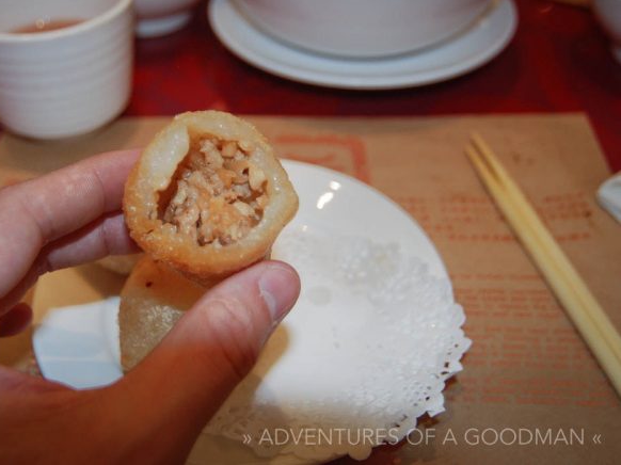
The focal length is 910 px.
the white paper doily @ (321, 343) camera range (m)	0.306
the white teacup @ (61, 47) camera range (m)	0.371
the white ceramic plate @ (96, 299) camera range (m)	0.321
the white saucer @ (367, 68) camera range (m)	0.426
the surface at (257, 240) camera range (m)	0.257
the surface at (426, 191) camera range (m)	0.376
